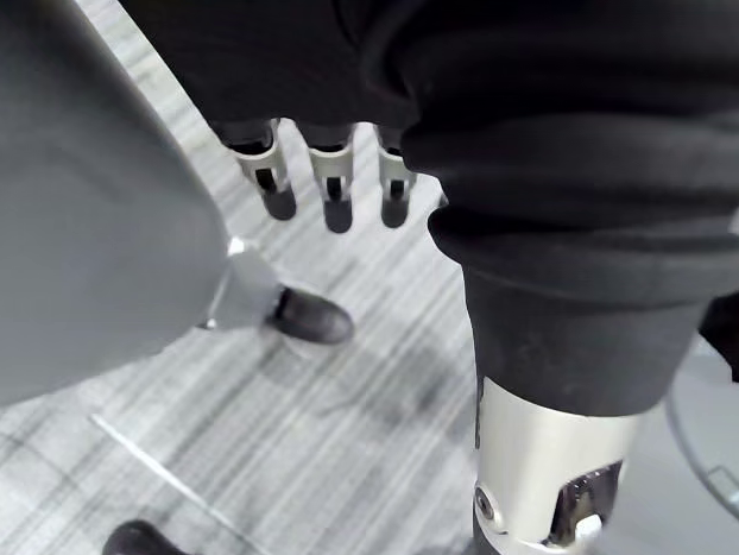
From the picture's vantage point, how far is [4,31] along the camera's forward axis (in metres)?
0.072

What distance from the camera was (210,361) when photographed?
1.665 ft

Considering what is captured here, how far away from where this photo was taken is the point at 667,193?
64mm

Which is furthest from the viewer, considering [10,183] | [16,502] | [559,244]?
[16,502]

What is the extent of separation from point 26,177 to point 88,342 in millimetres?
68

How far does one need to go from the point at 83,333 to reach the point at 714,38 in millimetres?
172

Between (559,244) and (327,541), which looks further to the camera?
(327,541)

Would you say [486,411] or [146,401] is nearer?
[486,411]

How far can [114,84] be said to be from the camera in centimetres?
10.0

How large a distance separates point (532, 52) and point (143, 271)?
139mm

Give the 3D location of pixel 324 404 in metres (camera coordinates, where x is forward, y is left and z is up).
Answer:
(0.526, 0.066, -0.190)

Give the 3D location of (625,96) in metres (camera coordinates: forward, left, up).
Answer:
(0.063, -0.044, 0.031)

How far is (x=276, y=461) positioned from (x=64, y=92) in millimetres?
515

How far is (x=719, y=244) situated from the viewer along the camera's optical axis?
0.048 metres

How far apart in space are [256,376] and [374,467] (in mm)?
222

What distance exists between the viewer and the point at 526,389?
0.064 m

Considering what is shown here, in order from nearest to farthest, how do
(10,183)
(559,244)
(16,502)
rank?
(559,244) → (10,183) → (16,502)

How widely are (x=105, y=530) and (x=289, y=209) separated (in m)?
0.530

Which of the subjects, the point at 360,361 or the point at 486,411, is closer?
the point at 486,411

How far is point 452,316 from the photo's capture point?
1.950 ft

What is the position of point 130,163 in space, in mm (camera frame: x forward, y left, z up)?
(110, 71, 34)

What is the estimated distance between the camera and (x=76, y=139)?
92 mm

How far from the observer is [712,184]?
0.060m
